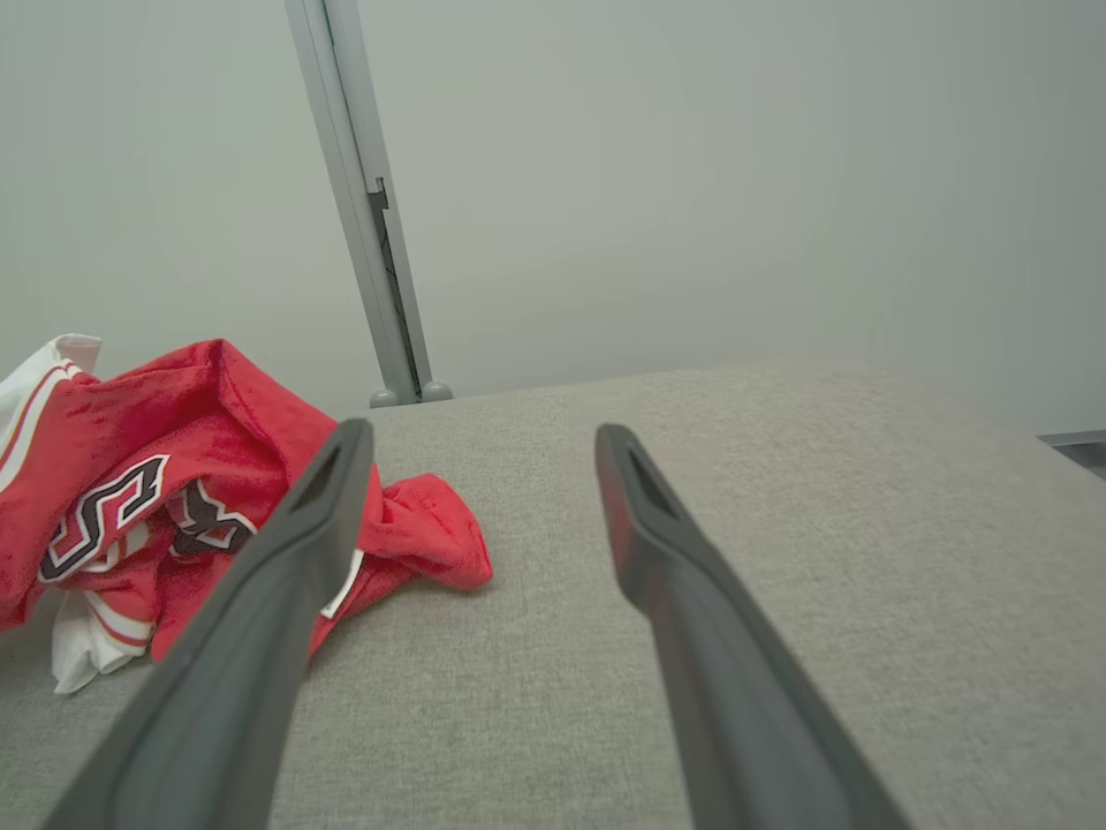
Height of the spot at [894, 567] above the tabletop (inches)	0.0
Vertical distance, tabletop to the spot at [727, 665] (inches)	5.2
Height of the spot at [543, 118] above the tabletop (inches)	6.7
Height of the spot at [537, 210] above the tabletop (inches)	3.2
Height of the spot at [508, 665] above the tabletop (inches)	0.0
